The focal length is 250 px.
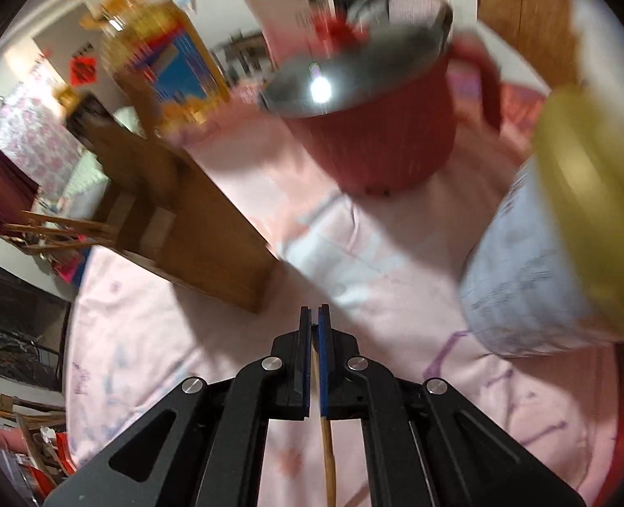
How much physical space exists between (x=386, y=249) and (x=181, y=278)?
0.168 metres

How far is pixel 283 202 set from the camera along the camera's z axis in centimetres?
27.1

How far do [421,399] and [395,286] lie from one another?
149 mm

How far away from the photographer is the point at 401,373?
176mm

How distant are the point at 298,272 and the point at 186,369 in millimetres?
160

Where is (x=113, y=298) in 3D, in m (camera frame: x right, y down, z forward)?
(-0.304, 0.070, 0.297)

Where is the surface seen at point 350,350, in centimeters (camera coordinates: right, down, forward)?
(1.4, 3.5, 8.7)

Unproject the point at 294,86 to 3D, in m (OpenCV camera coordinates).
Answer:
(-0.013, -0.121, 0.155)

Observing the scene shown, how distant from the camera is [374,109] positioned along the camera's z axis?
13.6cm

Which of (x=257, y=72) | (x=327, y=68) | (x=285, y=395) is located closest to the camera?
(x=285, y=395)

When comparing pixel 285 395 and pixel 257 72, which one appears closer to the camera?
pixel 285 395

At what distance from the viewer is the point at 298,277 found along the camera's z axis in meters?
0.231

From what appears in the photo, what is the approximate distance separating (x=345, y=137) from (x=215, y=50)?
99.47 inches

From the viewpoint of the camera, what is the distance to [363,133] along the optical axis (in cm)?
15.8

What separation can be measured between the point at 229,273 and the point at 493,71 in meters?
0.260

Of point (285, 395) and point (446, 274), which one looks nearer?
point (285, 395)

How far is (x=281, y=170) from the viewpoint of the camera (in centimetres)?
29.2

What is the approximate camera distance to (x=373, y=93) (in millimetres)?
123

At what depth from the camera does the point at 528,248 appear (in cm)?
9.2

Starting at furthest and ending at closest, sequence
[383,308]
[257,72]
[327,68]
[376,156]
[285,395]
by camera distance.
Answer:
[257,72], [383,308], [376,156], [327,68], [285,395]

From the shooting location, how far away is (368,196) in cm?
24.3

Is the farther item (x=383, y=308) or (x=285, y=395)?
(x=383, y=308)

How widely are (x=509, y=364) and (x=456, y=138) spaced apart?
22.5cm
